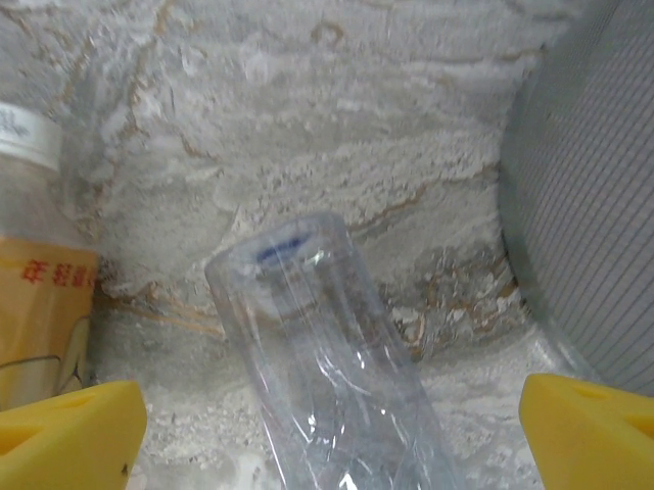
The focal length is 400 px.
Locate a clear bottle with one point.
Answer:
[327,356]

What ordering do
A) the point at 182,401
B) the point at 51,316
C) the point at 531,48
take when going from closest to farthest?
1. the point at 51,316
2. the point at 182,401
3. the point at 531,48

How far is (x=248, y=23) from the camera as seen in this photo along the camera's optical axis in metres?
0.18

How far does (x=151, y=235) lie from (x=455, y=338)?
13.6 centimetres

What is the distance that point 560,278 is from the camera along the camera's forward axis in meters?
0.14

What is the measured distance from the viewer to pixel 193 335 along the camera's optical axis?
16.5cm

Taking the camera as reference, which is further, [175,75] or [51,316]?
[175,75]

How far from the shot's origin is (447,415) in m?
0.17

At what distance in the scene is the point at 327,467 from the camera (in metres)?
0.16

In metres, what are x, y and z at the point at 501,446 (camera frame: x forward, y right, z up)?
(0.166, 0.072, -0.084)

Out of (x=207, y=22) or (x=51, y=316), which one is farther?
(x=207, y=22)

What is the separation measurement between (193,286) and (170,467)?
0.238ft

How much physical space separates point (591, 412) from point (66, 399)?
0.10m

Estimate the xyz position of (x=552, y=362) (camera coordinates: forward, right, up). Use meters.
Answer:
(0.171, 0.097, -0.051)

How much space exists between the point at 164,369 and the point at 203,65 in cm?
13.3

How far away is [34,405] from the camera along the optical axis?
77mm

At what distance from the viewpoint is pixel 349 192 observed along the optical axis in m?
0.17

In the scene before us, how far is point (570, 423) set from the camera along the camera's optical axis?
76 millimetres

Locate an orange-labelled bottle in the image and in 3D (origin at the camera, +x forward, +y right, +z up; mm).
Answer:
(41, 306), at (117, -85, -18)
